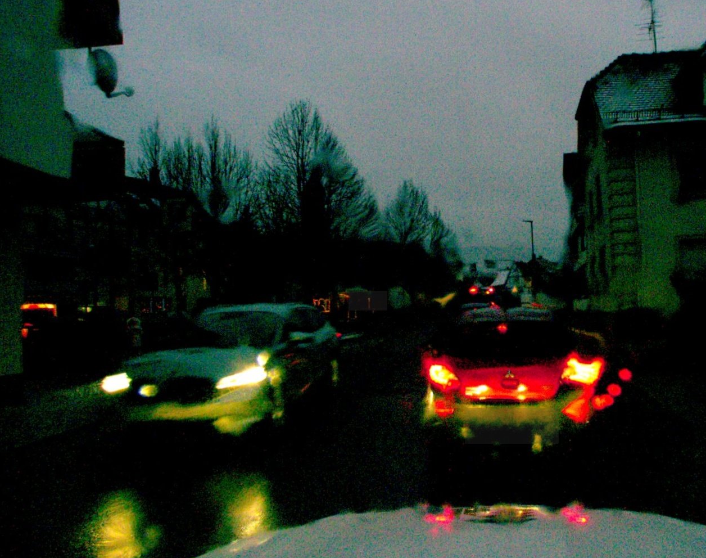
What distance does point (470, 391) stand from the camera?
4.84 metres

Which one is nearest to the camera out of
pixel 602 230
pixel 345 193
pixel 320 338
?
pixel 320 338

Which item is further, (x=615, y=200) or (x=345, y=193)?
(x=345, y=193)

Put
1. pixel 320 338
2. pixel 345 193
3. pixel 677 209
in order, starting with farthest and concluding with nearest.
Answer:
pixel 345 193 → pixel 677 209 → pixel 320 338

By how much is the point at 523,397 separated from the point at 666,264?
12885 mm

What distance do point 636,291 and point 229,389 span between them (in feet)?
42.1

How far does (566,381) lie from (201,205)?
11037 millimetres

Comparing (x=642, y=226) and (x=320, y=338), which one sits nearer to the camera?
(x=320, y=338)

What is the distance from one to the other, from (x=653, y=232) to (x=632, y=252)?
35.1 inches

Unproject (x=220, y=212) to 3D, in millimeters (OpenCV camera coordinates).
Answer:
(-2970, -1528, 14117)

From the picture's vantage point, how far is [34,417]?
9.07m

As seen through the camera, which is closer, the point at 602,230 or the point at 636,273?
the point at 636,273

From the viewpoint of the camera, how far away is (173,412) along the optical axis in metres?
6.88

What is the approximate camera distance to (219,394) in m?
6.84

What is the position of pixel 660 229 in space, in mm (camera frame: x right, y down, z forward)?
(9196, -1506, 14854)

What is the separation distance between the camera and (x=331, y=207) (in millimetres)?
34268

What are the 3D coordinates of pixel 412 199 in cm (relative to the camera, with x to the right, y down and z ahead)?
(536, -672, 4756)

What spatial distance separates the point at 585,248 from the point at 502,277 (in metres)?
37.0

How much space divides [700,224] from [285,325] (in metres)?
12.8

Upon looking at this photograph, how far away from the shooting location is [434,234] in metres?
46.4

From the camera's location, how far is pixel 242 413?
268 inches

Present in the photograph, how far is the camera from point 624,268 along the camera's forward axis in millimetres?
15155

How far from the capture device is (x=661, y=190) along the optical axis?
14.9 metres
